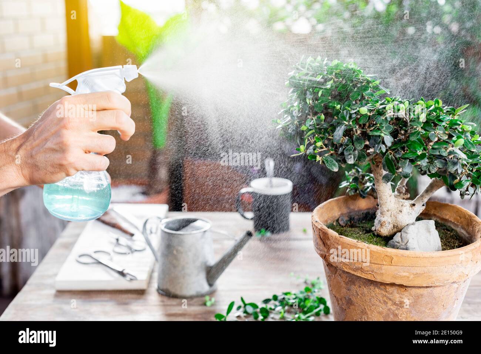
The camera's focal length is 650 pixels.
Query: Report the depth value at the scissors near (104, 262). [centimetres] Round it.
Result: 97 cm.
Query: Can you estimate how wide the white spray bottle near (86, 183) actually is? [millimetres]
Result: 79 mm.
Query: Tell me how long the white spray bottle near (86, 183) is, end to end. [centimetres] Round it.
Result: 20 cm.
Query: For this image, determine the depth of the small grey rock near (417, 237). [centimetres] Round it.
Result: 81 cm.
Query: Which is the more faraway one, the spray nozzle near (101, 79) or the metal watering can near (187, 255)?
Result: The metal watering can.
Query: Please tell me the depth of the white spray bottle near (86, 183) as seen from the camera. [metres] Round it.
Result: 0.83 m.
